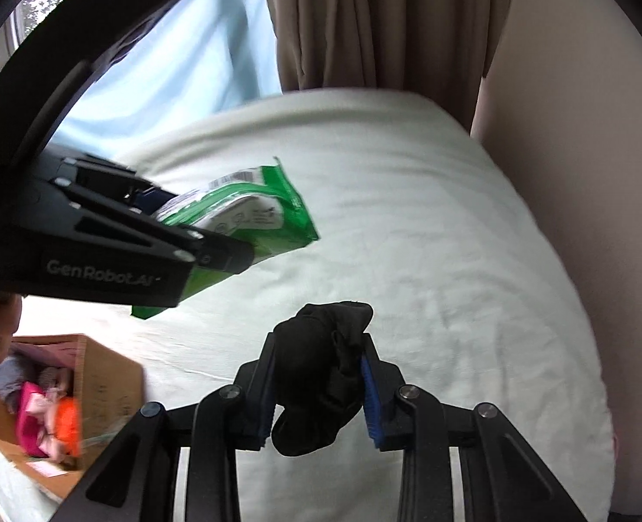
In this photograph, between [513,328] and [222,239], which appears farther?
[513,328]

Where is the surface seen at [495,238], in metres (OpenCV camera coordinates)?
(0.243, -0.035, 0.315)

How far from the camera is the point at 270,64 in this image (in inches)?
24.51

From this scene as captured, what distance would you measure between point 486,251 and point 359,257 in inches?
6.85

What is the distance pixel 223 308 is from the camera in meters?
0.289

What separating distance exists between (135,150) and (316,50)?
0.471 m

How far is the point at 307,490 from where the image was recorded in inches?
6.87

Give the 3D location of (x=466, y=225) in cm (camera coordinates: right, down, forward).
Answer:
(20.1, -5.1, 33.1)

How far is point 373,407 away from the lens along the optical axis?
0.077 m

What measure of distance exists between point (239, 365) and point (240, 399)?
198 mm

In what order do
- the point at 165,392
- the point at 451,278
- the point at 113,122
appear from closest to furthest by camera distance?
1. the point at 165,392
2. the point at 451,278
3. the point at 113,122

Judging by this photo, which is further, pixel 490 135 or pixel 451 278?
pixel 490 135

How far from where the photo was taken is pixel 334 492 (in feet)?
0.565

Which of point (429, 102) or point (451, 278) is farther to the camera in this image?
point (429, 102)

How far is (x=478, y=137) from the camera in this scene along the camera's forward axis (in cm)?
56.3

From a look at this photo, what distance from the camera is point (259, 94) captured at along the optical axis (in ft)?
2.343

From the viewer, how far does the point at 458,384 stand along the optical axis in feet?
0.716

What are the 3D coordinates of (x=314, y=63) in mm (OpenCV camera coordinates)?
(-13, -447, 483)

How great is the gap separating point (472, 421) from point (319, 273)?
250 mm

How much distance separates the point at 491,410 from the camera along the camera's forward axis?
6.2cm

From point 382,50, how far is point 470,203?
0.459 meters

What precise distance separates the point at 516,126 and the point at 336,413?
2.124ft

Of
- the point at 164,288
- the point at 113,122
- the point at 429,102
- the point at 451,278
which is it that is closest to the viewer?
the point at 164,288
